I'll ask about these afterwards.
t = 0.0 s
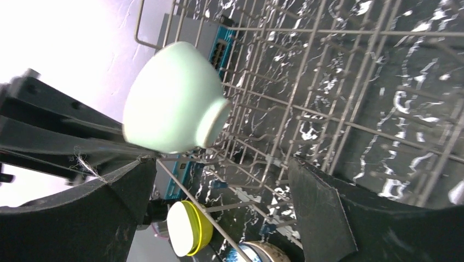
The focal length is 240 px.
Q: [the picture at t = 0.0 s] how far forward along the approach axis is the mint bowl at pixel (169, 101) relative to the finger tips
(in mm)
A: 63
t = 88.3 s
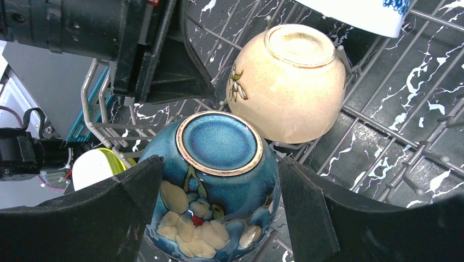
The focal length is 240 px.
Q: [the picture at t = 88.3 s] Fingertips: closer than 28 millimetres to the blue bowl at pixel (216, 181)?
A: yep
